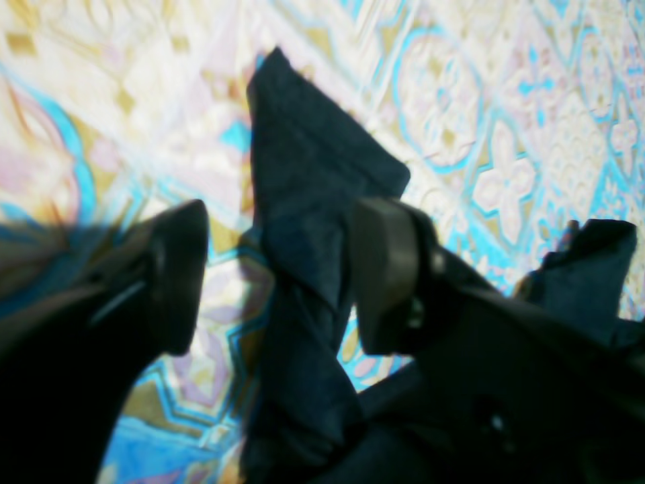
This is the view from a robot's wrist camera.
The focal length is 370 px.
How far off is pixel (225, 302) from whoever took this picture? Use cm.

Approx. 14.5 centimeters

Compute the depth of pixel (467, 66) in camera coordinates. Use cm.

Approx. 24.4 centimeters

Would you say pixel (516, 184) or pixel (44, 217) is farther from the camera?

Pixel (516, 184)

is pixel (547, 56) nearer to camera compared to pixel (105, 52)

No

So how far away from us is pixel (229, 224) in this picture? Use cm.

Approx. 14.5 centimeters

